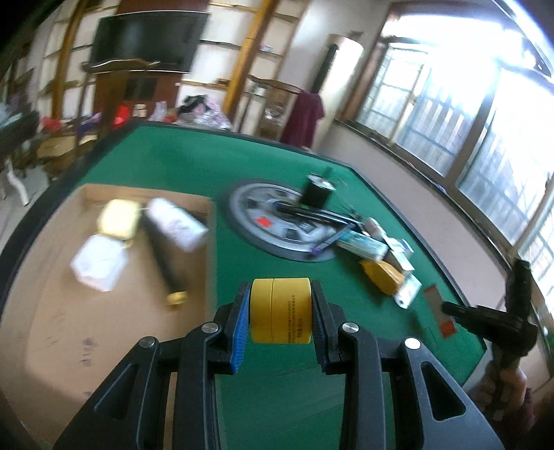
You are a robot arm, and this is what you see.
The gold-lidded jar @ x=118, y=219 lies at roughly 19.5 cm from the camera.
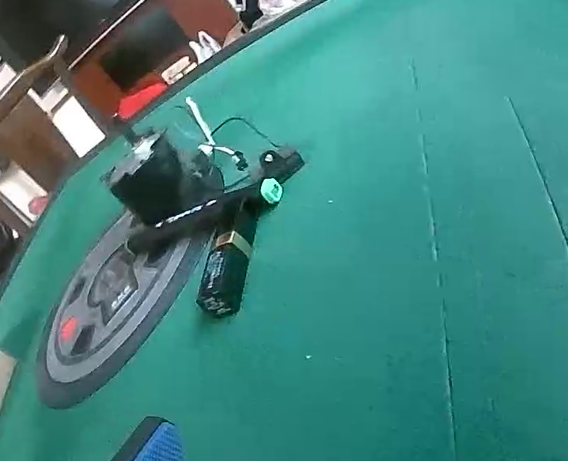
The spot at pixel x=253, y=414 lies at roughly 19.6 cm from the camera.
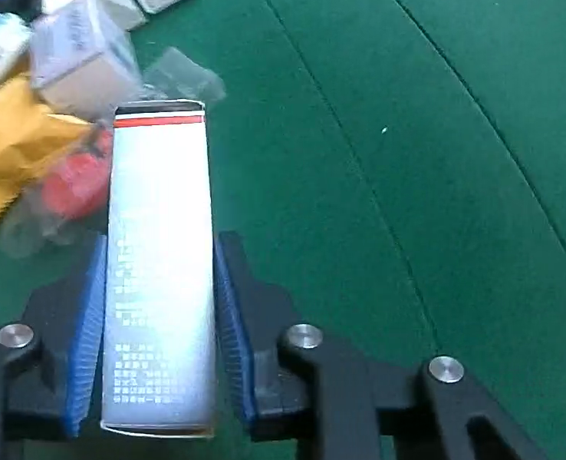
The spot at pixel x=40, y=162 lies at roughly 16.8 cm from the camera.
